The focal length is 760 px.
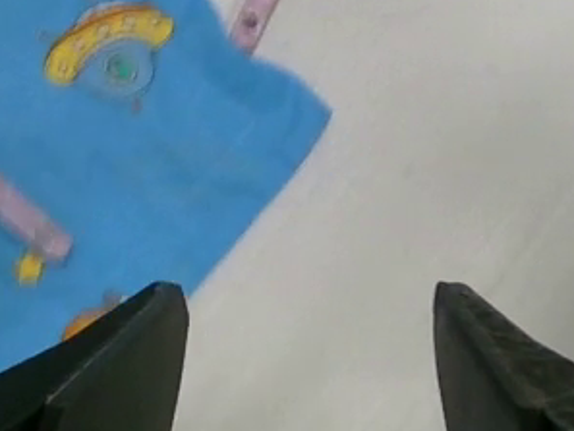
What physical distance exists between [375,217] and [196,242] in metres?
0.080

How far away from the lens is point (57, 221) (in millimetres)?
299

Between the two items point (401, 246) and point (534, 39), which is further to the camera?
point (534, 39)

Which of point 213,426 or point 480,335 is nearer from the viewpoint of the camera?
point 480,335

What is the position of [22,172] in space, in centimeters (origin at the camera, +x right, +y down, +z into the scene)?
(-10.2, -1.6, 29.7)

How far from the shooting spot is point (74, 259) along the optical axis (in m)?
0.300

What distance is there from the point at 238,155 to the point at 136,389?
20.8cm

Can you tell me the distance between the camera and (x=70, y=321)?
29.9cm

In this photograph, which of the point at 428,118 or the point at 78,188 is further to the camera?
the point at 428,118

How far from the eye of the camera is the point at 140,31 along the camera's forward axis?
311 millimetres

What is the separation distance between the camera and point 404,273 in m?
0.336

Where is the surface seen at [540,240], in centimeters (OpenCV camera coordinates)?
(12.1, 1.2, 35.5)

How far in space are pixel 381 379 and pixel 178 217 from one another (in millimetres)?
113

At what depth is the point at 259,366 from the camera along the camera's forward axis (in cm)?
31.7

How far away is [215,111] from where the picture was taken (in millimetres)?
318

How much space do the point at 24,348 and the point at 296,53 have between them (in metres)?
0.164

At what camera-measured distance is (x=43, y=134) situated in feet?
0.984

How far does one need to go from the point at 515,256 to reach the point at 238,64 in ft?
0.509

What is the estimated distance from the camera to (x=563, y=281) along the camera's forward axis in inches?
14.06

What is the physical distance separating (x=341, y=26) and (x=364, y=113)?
0.131 ft

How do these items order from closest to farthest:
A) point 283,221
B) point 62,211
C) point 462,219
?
point 62,211, point 283,221, point 462,219

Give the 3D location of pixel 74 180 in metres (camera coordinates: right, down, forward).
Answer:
(-0.083, -0.014, 0.302)

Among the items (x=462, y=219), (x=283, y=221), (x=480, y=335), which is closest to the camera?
(x=480, y=335)
